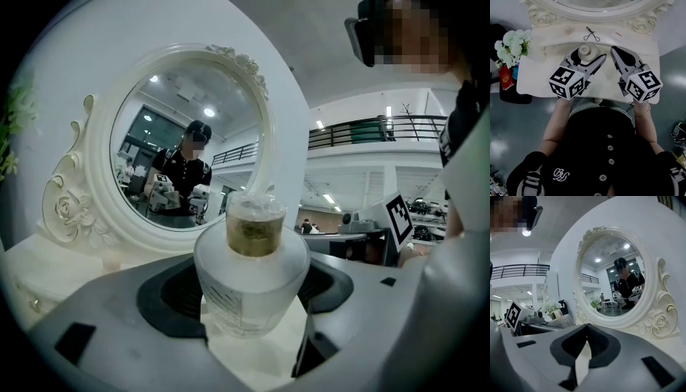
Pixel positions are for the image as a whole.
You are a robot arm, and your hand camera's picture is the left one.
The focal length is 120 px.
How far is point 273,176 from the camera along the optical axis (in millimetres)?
467

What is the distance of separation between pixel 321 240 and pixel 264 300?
3.36 inches

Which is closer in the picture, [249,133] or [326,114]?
[249,133]

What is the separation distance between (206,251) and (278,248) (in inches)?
2.15

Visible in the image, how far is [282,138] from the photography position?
20.05 inches

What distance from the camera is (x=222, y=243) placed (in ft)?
0.281

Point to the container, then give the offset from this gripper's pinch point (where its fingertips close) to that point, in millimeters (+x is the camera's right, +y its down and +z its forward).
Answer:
[251,275], offset (-6, -2, -44)

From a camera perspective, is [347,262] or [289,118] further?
[289,118]

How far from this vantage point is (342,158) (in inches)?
79.95

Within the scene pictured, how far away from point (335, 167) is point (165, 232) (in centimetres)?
296.1

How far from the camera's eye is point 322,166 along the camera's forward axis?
2402 millimetres

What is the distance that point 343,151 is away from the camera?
196.4 cm

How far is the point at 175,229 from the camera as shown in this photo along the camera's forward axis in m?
0.261

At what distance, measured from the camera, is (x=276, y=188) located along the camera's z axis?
50.0 centimetres

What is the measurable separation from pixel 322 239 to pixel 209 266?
11.2cm

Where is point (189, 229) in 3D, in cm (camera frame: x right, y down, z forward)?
(-15.5, 9.0, 28.3)

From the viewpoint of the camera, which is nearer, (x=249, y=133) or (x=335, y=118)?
(x=249, y=133)

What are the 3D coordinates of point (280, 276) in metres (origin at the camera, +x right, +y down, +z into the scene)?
(0.021, 0.053, 0.065)
